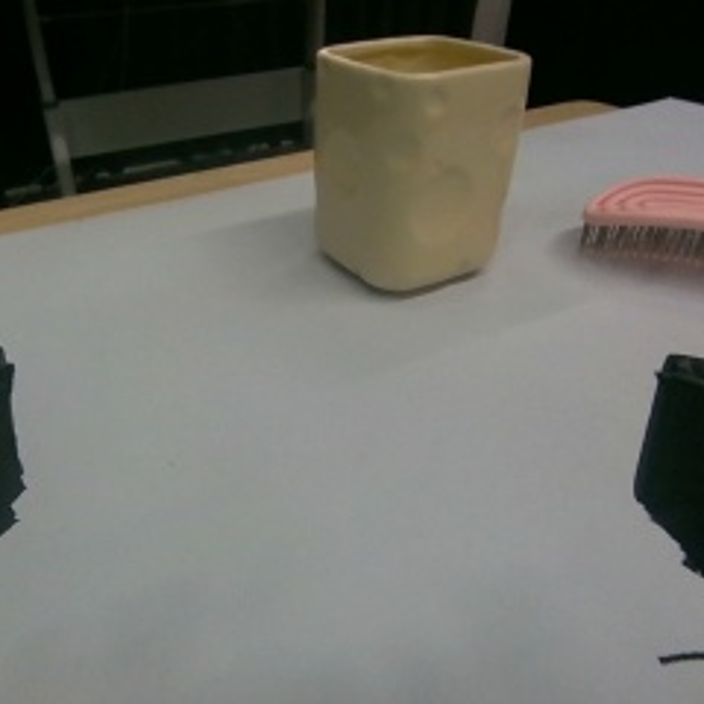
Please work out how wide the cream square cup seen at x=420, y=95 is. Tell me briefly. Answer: Around 98 mm across.
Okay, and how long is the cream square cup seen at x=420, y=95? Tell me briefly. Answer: My estimate is 138 mm.
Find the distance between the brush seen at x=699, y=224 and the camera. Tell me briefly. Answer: About 338 mm.
